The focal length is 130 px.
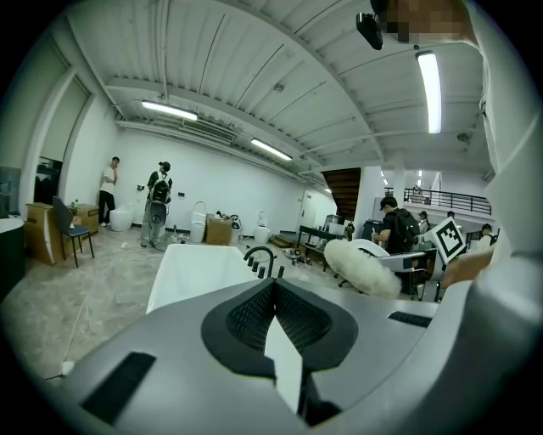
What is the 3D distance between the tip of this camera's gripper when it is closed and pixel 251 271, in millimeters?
957

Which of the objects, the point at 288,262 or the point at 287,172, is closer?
the point at 288,262

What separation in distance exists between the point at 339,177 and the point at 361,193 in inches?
45.22

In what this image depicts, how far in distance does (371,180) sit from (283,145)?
2.675m

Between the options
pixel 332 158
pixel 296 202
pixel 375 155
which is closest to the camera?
pixel 375 155

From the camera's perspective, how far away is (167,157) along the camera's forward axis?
258.9 cm

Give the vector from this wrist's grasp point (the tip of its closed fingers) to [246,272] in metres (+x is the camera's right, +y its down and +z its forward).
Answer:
(-0.219, 0.405, 0.889)

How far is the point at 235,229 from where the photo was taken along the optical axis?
330.4 centimetres

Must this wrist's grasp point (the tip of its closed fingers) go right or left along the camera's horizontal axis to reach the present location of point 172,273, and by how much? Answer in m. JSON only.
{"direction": "left", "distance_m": 0.922}

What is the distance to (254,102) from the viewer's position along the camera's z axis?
1.775 metres

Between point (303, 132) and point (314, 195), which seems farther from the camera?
point (314, 195)

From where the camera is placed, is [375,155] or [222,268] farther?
[375,155]

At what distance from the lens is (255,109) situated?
6.448 ft

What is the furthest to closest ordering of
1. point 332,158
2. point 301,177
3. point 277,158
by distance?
point 301,177, point 277,158, point 332,158

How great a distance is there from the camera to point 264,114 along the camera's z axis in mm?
2075

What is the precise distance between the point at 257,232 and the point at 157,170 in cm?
331.1

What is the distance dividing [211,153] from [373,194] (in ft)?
16.205

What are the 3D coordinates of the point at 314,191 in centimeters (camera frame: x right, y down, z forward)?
(194.3, -116.1, 567.7)

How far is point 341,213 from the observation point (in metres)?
4.830

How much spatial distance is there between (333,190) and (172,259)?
472.4cm

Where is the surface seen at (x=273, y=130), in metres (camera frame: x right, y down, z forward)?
(0.033, -1.855, 2.447)

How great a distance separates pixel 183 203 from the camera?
2993 mm

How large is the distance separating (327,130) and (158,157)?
400.6 cm

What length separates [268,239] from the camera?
4.191 meters

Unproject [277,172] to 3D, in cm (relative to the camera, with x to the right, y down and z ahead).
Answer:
(20.7, -158.3, 447.3)

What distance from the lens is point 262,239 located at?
3.909m

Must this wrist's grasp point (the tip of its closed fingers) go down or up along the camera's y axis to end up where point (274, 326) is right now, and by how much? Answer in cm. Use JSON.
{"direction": "down", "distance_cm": 59.1}
